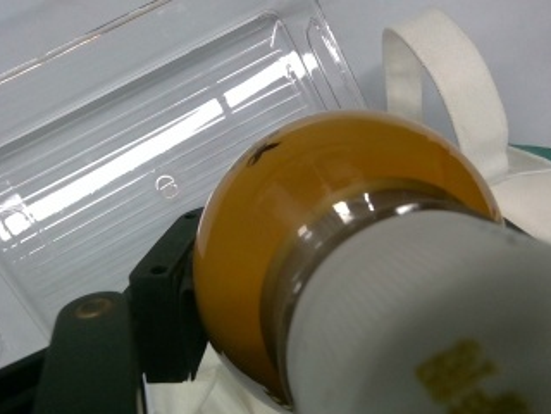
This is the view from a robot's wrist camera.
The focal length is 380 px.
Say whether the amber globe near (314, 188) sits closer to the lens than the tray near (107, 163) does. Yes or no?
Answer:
Yes
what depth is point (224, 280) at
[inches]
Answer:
Its depth is about 3.2 in.
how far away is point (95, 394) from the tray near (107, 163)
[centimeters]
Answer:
~23.1 cm
